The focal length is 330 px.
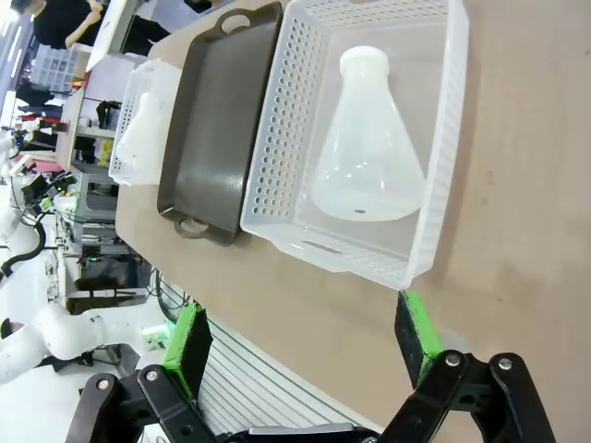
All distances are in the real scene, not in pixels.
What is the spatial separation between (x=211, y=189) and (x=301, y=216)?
0.700 feet

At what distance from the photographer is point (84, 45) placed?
1.82 metres

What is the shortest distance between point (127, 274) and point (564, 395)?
3.12 meters

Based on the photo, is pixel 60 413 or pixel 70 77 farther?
pixel 70 77

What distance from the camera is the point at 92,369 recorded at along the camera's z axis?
3.20 meters

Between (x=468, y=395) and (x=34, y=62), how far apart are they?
6786 millimetres

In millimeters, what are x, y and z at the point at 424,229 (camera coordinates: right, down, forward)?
(98, 0, 245)

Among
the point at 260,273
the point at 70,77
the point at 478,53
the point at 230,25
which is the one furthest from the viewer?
the point at 70,77

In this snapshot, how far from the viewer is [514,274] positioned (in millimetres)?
253

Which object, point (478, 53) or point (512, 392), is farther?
point (478, 53)

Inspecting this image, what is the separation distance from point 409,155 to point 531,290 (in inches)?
6.43

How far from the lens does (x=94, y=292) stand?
236.4 centimetres

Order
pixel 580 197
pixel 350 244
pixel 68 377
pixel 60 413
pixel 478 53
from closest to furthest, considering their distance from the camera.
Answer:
pixel 580 197, pixel 478 53, pixel 350 244, pixel 60 413, pixel 68 377

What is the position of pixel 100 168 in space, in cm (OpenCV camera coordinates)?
(-179.7, -55.4, 267.8)

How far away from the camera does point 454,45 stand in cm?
23.3

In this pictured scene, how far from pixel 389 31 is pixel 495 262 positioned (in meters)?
0.28

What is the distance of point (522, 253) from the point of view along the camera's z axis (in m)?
0.25

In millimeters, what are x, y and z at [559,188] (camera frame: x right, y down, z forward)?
(227, -35, 226)

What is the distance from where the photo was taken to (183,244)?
634 millimetres

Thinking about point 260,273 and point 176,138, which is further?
point 176,138

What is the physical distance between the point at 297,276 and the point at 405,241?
15.7cm

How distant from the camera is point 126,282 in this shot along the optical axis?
8.956 feet

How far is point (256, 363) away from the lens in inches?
27.91
